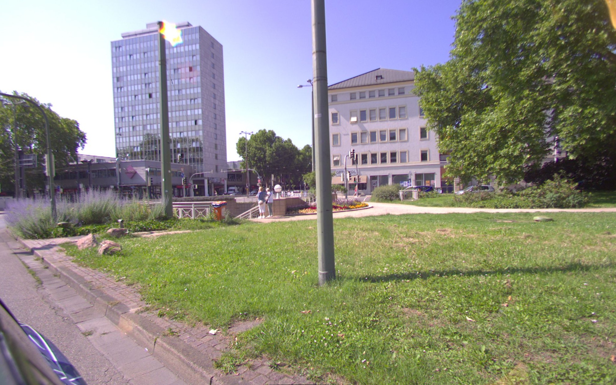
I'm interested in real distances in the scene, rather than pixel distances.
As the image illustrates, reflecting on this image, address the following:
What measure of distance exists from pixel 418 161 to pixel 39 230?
51009 mm

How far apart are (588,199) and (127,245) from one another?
2103cm

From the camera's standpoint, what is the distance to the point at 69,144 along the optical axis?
67.5 metres

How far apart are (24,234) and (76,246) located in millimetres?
4794

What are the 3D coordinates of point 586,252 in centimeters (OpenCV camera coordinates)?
(381, 80, 429)

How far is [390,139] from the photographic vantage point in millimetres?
54424

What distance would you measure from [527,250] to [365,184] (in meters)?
52.1

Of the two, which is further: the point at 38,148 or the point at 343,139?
the point at 38,148

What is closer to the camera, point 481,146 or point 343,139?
point 481,146

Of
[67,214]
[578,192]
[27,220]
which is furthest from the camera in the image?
[578,192]

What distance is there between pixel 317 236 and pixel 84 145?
3307 inches

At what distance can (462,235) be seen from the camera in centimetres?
604

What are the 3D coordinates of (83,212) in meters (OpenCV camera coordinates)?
(-8.47, 0.80, 12.34)

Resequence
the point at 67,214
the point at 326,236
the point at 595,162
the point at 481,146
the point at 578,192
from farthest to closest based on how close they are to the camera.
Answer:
the point at 595,162
the point at 481,146
the point at 578,192
the point at 67,214
the point at 326,236

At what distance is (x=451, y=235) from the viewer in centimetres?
624

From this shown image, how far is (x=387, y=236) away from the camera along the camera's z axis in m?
6.32

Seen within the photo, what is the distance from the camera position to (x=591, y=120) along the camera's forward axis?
54.0 ft

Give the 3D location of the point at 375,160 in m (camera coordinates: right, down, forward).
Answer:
(12.49, -5.10, 55.12)

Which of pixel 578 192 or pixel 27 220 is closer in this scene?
pixel 27 220

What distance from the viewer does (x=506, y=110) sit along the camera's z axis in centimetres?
1889

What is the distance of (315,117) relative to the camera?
4102 mm

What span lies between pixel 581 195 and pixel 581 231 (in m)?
14.6

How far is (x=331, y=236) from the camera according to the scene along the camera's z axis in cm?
641
